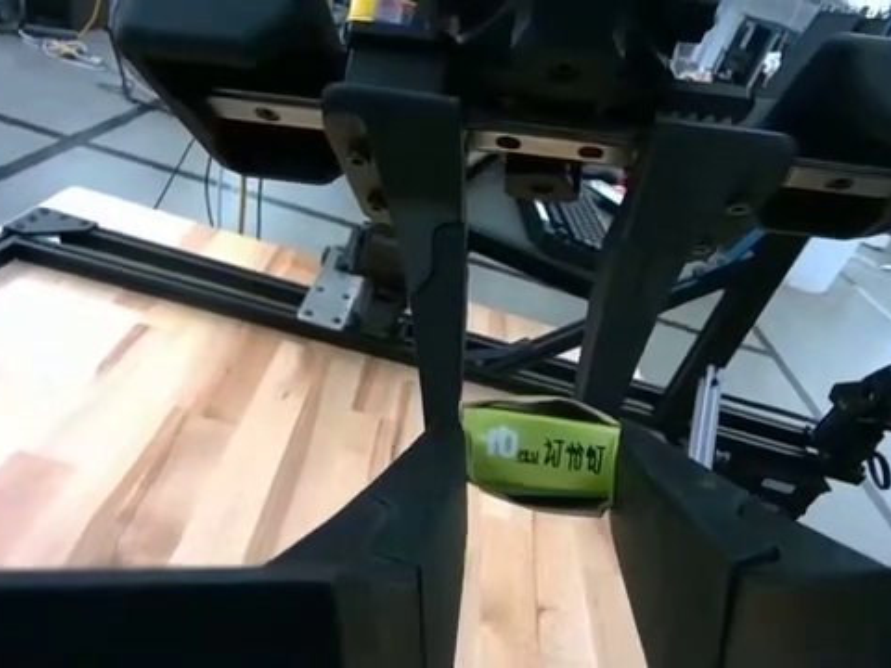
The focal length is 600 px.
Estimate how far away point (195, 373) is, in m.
0.55
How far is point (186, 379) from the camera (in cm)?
54.1
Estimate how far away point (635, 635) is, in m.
0.48
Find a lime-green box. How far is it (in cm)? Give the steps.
Pixel: (544, 451)
Opposite edges: (467, 444), (615, 455)
Size in the image = √((615 - 467)² + (455 - 444)²) = 148 px
Physical size ≈ 2.3 cm
Distance from the camera = focal length · physical size / size in the image = 600 · 2.3 / 148 = 9.3 cm
